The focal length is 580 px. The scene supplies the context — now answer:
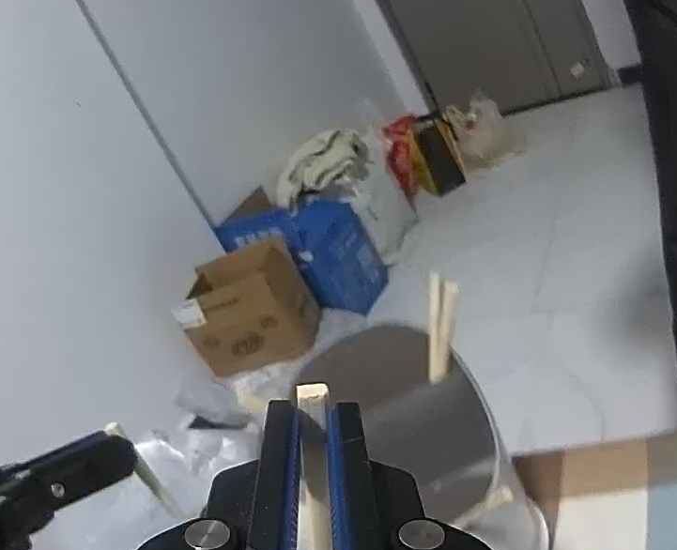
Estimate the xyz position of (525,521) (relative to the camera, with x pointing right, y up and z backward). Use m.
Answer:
(0.114, -0.148, -0.315)

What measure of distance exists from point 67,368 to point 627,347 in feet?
3.766

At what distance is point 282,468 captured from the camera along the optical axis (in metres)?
0.095

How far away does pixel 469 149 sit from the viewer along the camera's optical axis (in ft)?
6.762

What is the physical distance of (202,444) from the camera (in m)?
1.231

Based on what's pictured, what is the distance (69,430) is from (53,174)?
1.849ft

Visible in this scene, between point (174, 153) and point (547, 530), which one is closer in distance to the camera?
point (547, 530)

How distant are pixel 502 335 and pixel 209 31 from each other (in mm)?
1236

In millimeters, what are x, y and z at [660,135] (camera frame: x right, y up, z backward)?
(244, 104, -381)

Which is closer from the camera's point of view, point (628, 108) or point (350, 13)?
point (628, 108)

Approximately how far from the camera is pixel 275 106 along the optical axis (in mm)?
1857

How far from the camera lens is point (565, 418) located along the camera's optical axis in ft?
3.178

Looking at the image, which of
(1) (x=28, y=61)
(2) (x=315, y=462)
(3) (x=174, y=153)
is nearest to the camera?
(2) (x=315, y=462)

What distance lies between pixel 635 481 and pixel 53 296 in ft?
3.713

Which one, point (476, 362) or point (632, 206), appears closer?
point (476, 362)

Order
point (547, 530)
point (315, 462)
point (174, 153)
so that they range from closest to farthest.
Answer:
point (315, 462)
point (547, 530)
point (174, 153)

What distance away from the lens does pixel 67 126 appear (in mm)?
1207

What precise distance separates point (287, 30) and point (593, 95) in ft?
4.271

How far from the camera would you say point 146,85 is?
142.2 centimetres

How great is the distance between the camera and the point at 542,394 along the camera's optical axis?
1.048 m

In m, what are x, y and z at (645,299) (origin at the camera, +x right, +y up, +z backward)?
(0.654, -0.054, -1.109)

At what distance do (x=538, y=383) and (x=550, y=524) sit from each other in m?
0.759

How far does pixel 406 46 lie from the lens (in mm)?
2524
